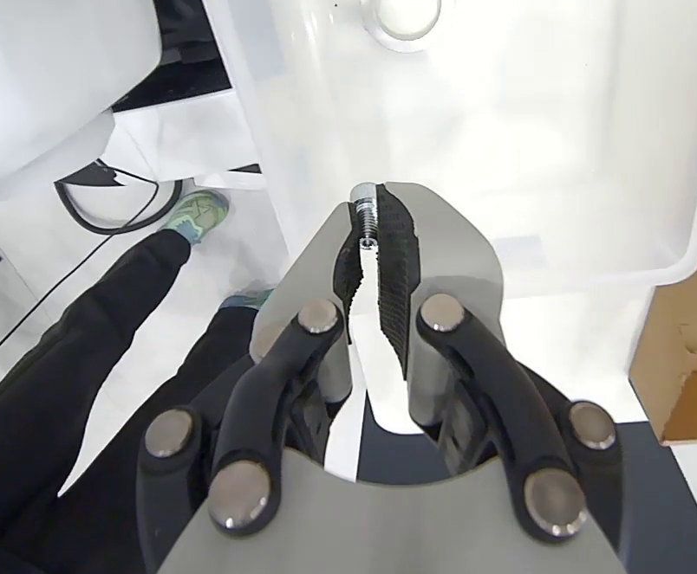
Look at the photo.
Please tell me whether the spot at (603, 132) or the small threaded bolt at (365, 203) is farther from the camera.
The spot at (603, 132)
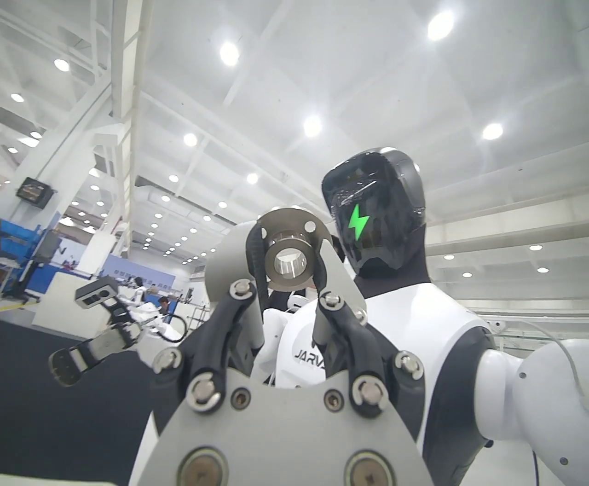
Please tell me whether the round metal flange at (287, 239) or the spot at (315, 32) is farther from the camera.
The spot at (315, 32)
